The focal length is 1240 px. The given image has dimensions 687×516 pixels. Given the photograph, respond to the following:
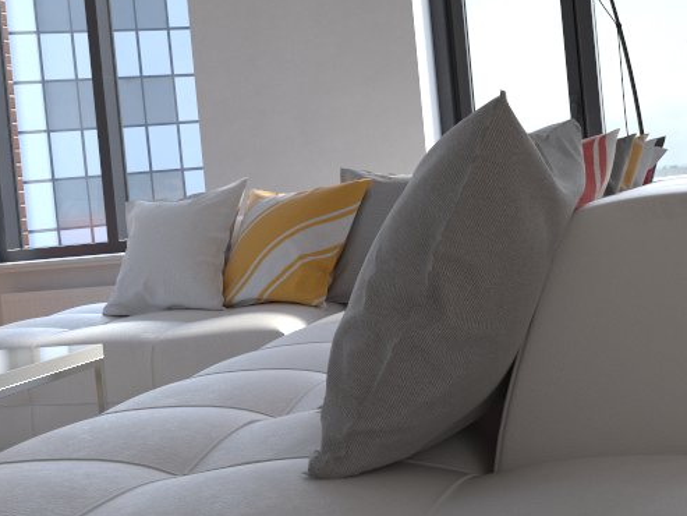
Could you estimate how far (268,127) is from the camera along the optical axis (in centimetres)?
531

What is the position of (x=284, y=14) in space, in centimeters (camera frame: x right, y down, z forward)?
(-25, -104, 526)

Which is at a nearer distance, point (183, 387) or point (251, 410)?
point (251, 410)

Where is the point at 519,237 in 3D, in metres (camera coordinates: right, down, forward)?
(0.20, -0.02, 1.41)

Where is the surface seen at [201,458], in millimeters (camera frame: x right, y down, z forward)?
(-203, 285, 1759)

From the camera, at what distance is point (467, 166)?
4.49 ft

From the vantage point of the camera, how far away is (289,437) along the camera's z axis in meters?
1.75

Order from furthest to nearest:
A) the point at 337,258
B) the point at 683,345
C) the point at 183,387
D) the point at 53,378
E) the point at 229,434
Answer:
1. the point at 337,258
2. the point at 53,378
3. the point at 183,387
4. the point at 229,434
5. the point at 683,345

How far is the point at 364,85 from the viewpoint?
17.0ft

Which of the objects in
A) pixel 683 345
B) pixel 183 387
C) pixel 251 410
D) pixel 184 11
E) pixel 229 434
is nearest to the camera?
pixel 683 345

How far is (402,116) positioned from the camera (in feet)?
16.9

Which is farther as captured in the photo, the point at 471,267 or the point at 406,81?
the point at 406,81

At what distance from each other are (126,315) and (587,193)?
2613 mm

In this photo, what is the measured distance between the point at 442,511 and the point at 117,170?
15.9ft

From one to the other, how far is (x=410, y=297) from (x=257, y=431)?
19.9 inches

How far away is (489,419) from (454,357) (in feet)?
1.47

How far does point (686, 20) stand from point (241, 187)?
2.16 meters

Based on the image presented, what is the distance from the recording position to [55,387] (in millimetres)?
3610

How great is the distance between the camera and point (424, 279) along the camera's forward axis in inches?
55.7

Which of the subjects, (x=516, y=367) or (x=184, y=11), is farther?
(x=184, y=11)

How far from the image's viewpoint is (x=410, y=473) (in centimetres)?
148

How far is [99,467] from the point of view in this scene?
5.46 ft

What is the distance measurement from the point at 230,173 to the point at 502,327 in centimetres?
400
